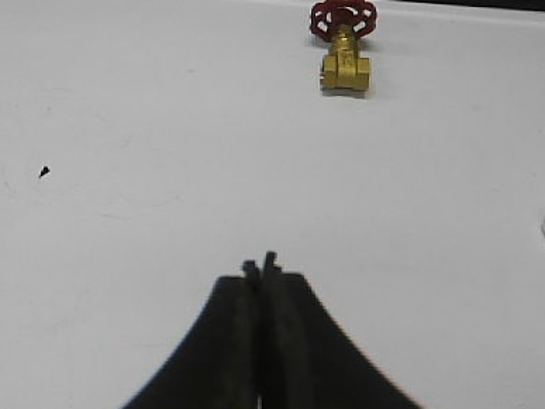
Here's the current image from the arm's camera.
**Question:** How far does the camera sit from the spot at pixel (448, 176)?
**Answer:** 46.3 cm

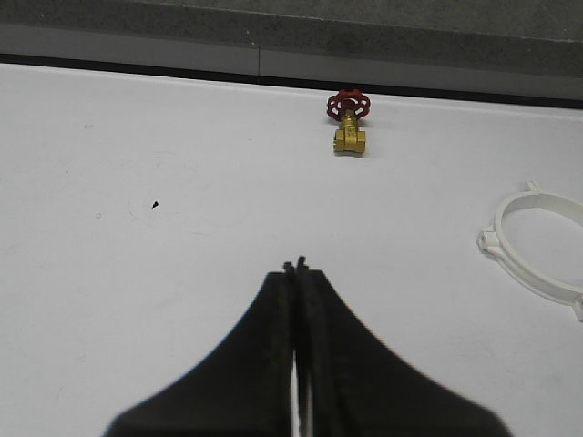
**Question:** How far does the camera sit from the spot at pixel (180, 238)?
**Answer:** 41.3 cm

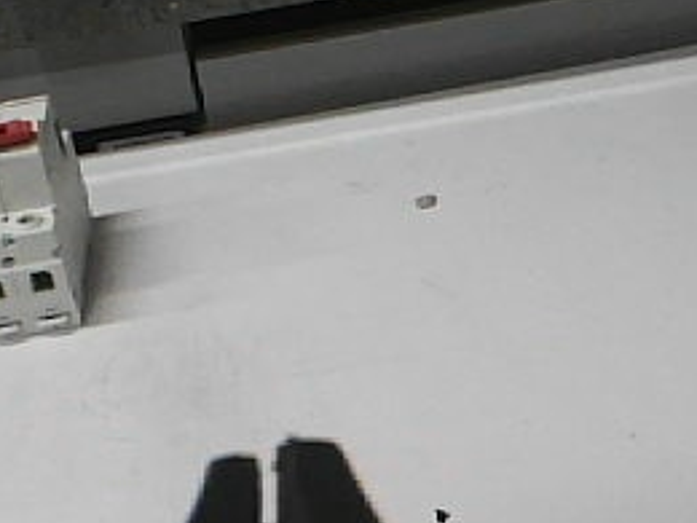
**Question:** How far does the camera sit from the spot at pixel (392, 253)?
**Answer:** 48.0 cm

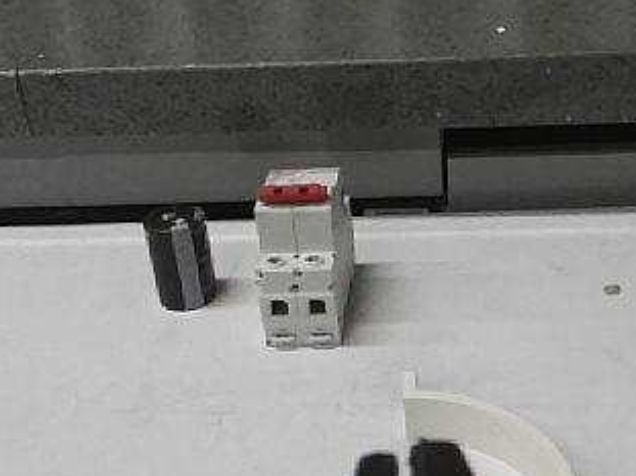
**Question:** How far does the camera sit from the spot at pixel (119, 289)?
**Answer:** 54.0 cm

